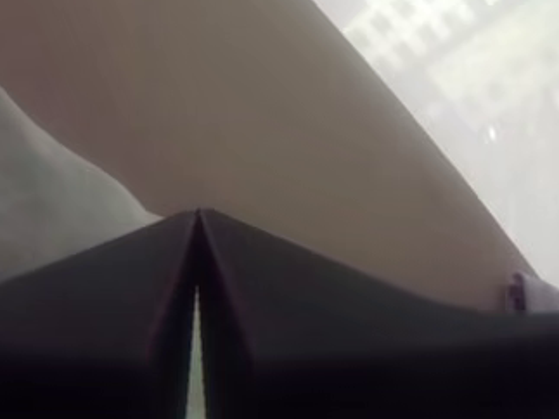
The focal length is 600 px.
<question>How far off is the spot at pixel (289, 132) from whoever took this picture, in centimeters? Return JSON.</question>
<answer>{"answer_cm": 33.3}</answer>
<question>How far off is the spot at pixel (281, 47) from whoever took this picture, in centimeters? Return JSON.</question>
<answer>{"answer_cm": 35.6}</answer>
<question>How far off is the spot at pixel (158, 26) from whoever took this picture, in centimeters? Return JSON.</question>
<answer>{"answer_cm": 29.6}</answer>
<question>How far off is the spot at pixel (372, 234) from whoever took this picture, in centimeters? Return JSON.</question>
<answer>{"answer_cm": 34.8}</answer>
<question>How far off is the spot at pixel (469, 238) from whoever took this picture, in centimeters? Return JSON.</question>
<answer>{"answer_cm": 41.6}</answer>
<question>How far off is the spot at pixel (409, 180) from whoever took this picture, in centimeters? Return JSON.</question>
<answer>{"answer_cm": 38.9}</answer>
